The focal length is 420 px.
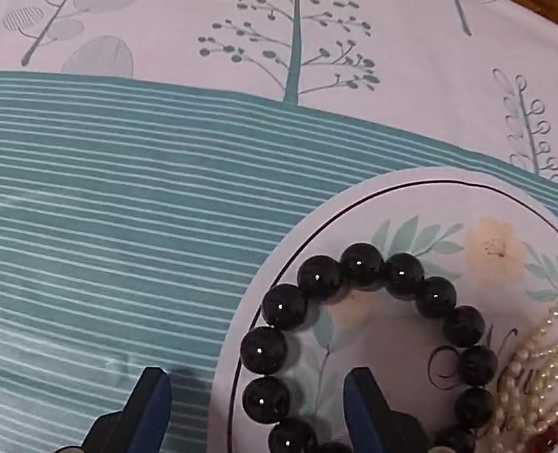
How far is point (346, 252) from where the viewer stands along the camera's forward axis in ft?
0.467

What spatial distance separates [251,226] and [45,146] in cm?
9.0

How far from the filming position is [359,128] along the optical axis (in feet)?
0.563

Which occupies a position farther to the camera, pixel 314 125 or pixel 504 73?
pixel 504 73

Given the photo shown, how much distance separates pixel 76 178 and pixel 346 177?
104 millimetres

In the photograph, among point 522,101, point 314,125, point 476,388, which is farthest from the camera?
point 522,101

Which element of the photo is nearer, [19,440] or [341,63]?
[19,440]

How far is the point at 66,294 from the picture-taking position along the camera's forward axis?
0.129 metres

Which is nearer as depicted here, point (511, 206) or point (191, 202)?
point (191, 202)

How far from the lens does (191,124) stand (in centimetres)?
16.0

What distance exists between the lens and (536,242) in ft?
0.546

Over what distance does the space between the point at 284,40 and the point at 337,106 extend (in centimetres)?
4.4

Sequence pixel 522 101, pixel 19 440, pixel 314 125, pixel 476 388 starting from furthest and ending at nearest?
1. pixel 522 101
2. pixel 314 125
3. pixel 476 388
4. pixel 19 440

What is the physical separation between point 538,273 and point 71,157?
20.1 centimetres

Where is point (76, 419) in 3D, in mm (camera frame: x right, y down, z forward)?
(-66, 62, 114)

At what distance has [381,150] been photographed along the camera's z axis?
0.169 meters

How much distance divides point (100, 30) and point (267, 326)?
0.157 meters

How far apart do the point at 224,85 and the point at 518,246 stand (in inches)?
5.67

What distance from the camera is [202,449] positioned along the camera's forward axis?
0.118 metres

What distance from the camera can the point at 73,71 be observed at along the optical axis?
163 millimetres

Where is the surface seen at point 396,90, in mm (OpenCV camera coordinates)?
(54, -64, 184)

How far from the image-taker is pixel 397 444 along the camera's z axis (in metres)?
0.076

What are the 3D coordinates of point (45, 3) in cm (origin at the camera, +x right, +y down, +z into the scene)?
(-12.4, -12.5, 17.9)
